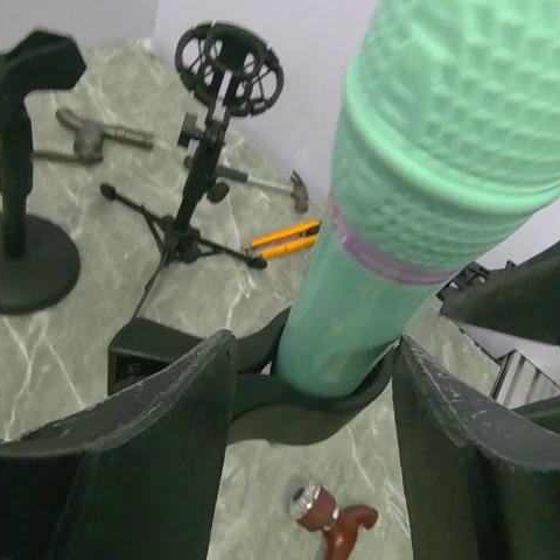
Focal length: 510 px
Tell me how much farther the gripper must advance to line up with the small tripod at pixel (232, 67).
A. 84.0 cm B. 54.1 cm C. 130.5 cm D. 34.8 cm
D. 34.8 cm

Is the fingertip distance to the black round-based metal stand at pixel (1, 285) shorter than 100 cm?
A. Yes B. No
A. Yes

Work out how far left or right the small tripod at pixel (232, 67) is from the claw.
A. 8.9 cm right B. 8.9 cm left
B. 8.9 cm left

